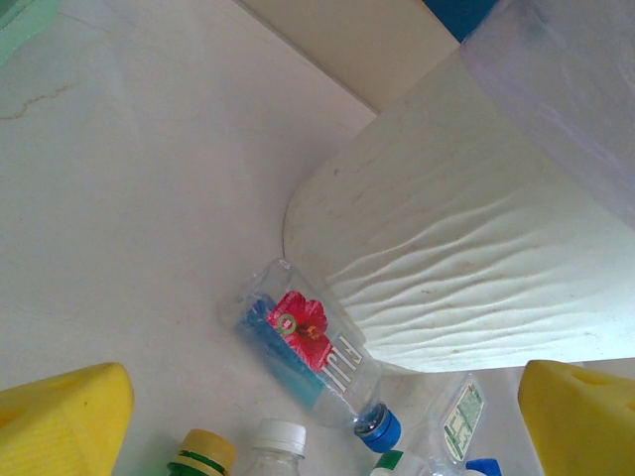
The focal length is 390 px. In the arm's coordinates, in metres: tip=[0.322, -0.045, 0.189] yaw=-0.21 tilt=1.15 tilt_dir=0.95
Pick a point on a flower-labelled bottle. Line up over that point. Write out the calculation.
Flower-labelled bottle: at (305, 341)
Going straight down, the gripper lands at: (106, 431)
Offset right in the image ≈ 0.092 m
Offset up in the image ≈ 0.055 m
Image right, in the arm's axes = (cos(yaw), sin(yaw)) = (cos(-0.21), sin(-0.21)) = (0.978, -0.208)
Image up, in the arm's axes = (-sin(yaw), cos(yaw)) = (0.208, 0.978)
Move = offset right × image right + offset up × image up = 0.092 × (0.978, -0.208) + 0.055 × (0.208, 0.978) = (0.101, 0.035) m
Target = tip + move = (0.322, -0.045) + (0.101, 0.035) = (0.423, -0.010) m
Distance to move = √(0.101² + 0.035²) = 0.107 m
Lined up already (within 0.02 m)? 0.107 ≥ 0.02, so no
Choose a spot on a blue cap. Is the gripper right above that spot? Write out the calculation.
Blue cap: at (382, 440)
Going straight down, the gripper lands at: (106, 431)
Offset right in the image ≈ 0.178 m
Offset up in the image ≈ 0.002 m
Image right, in the arm's axes = (cos(yaw), sin(yaw)) = (cos(-0.21), sin(-0.21)) = (0.978, -0.208)
Image up, in the arm's axes = (-sin(yaw), cos(yaw)) = (0.208, 0.978)
Move = offset right × image right + offset up × image up = 0.178 × (0.978, -0.208) + 0.002 × (0.208, 0.978) = (0.174, -0.035) m
Target = tip + move = (0.322, -0.045) + (0.174, -0.035) = (0.496, -0.080) m
Distance to move = √(0.174² + (-0.035)²) = 0.177 m
Lined up (within 0.02 m)? 0.177 ≥ 0.02, so no
